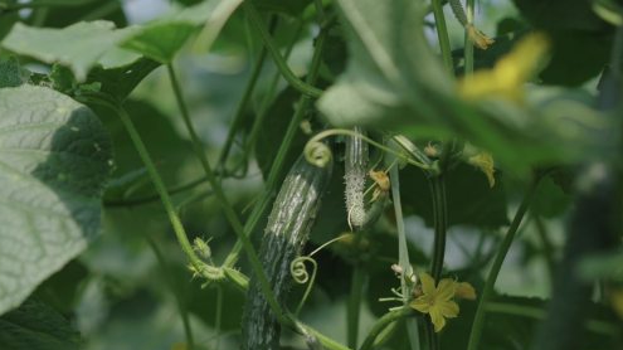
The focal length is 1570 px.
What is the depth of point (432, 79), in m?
0.987
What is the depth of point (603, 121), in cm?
97.6
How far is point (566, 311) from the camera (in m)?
0.961
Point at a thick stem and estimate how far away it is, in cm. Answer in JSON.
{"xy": [280, 156], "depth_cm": 144.5}
